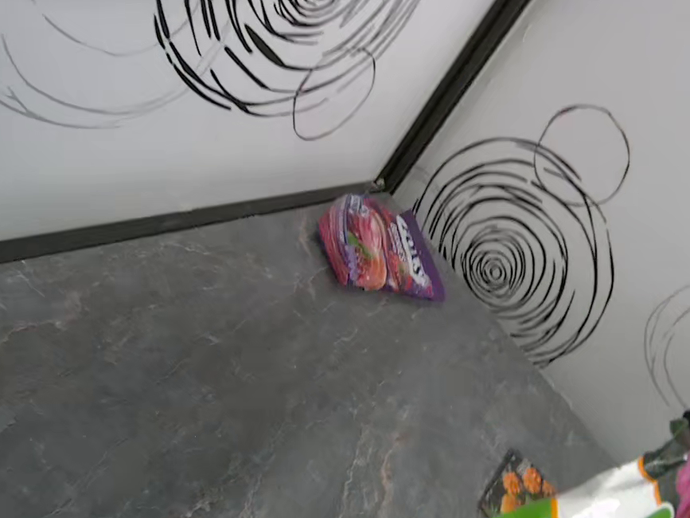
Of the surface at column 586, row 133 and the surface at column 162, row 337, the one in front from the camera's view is the surface at column 162, row 337.
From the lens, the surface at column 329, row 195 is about twenty-nine inches away.
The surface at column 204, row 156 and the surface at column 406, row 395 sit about twelve inches from each other.
